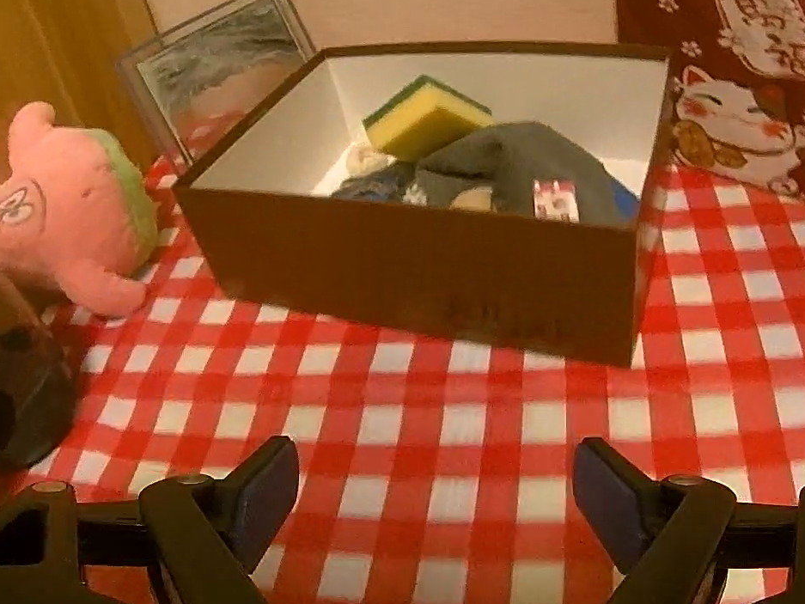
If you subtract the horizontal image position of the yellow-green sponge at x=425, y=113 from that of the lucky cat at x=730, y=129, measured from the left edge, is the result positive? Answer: Yes
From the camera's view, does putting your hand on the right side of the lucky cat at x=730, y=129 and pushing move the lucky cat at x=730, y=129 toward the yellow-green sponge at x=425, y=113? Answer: Yes
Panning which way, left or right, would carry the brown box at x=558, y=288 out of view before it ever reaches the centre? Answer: Left
